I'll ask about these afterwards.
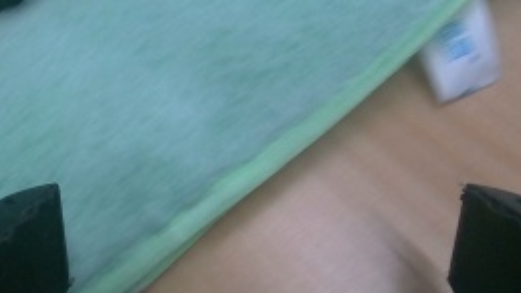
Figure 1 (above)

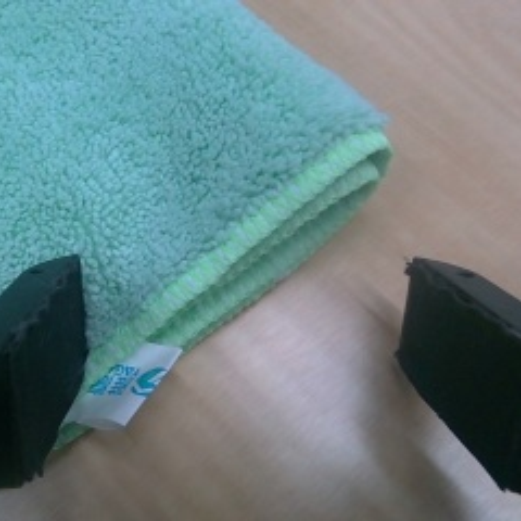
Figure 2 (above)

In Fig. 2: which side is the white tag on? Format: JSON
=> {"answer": "left"}
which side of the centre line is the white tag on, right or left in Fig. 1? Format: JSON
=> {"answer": "right"}
